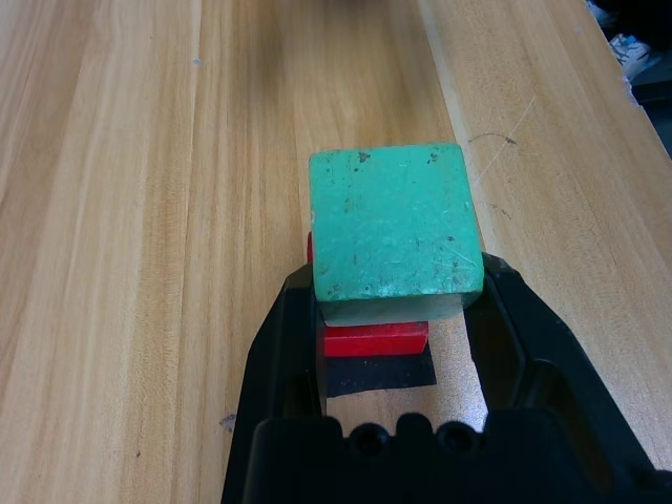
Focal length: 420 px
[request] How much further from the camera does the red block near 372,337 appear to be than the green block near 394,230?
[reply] Roughly 3.8 cm farther from the camera.
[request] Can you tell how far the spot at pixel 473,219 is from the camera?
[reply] 9.8 cm.
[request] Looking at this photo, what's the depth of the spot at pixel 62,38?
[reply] The depth is 27.0 cm.
